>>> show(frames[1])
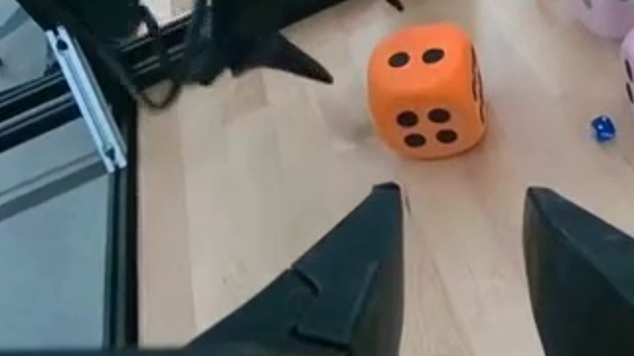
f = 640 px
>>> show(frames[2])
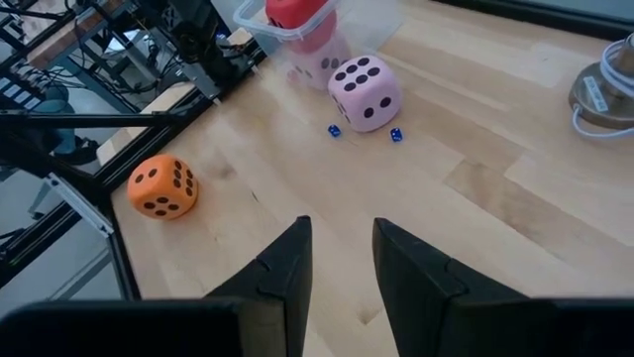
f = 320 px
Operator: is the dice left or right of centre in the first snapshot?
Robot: right
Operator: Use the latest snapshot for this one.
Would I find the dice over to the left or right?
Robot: left
